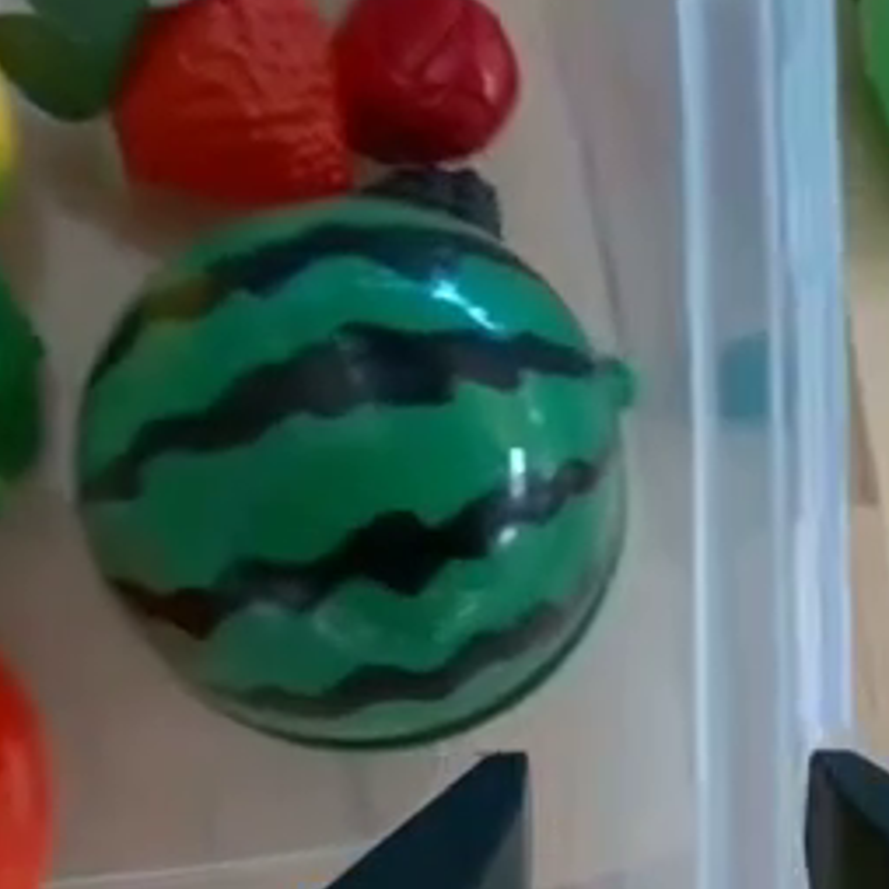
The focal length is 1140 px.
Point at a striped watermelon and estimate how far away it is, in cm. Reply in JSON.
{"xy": [351, 467], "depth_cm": 12.3}
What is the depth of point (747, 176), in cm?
19.5
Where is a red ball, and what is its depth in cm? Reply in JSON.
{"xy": [428, 61], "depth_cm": 15.6}
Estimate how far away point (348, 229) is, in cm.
12.9
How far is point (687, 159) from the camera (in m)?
0.192
